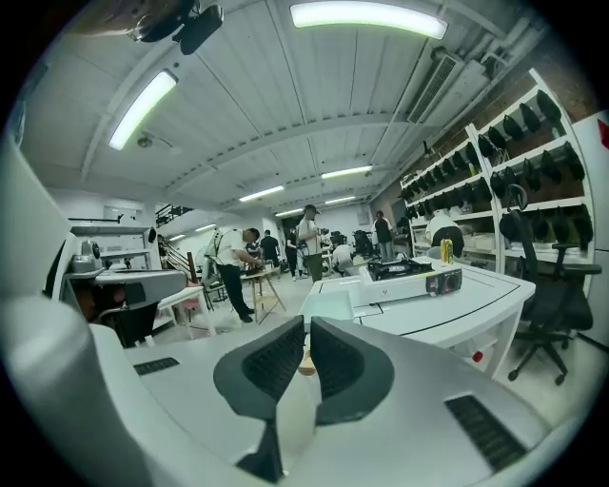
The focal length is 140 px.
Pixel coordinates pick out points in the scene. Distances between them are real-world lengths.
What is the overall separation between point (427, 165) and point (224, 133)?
3961 mm

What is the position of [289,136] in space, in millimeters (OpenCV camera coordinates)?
(-282, -1746, 1983)

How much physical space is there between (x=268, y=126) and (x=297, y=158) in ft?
3.868

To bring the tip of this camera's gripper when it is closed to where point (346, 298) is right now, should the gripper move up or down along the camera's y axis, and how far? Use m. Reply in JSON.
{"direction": "down", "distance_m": 0.143}

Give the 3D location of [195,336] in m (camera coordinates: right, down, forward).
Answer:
(-1.718, 1.403, 1.661)

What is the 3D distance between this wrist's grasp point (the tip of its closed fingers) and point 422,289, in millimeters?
465

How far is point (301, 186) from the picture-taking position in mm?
4185

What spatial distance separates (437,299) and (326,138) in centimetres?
301.3

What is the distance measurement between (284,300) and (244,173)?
9.950ft

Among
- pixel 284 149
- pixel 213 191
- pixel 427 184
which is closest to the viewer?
pixel 427 184

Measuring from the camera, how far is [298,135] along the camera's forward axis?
6.443 ft

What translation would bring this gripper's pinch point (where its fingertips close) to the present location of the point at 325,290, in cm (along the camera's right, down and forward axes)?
(9.8, 17.0, 57.7)

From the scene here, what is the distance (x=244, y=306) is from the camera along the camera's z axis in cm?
213.9

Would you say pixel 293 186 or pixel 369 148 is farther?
pixel 293 186

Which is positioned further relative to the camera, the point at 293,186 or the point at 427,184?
the point at 293,186

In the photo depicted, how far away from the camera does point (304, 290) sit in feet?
10.506

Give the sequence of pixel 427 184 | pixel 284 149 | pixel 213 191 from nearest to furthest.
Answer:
pixel 427 184 → pixel 284 149 → pixel 213 191

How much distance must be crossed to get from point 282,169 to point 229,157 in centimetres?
142.6

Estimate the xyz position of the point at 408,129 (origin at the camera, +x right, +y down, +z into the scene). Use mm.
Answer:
(2073, -2364, 2105)

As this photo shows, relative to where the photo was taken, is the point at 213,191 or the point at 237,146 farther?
the point at 213,191

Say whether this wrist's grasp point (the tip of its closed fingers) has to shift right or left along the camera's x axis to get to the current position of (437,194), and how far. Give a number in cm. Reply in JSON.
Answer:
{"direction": "right", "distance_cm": 203.4}

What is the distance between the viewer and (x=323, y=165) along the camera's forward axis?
11.299 feet

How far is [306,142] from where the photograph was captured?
8.001 feet

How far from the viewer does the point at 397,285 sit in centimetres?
39.7

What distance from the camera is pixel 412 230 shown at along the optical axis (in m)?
2.741

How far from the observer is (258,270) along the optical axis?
2.213 meters

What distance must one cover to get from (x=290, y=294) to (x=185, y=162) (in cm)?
345.6
